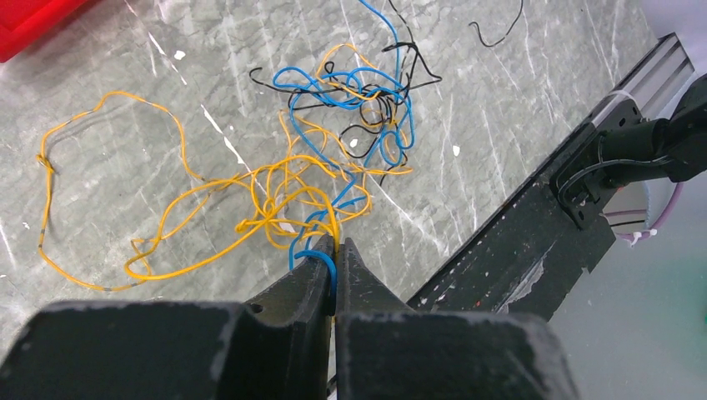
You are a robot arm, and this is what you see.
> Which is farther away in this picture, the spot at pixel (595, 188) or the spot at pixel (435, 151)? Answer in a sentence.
The spot at pixel (595, 188) is further away.
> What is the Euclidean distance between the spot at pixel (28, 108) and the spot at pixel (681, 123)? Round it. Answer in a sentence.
It's about 20 inches.
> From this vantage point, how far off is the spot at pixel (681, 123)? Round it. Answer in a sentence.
I'd say 13 inches.
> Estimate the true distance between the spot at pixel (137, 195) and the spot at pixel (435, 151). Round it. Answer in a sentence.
That's roughly 10 inches.
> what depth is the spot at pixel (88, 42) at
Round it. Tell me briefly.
Close to 9 inches.
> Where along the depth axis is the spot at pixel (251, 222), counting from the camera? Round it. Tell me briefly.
Maybe 10 inches.
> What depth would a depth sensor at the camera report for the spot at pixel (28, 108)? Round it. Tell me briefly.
Roughly 8 inches from the viewpoint.
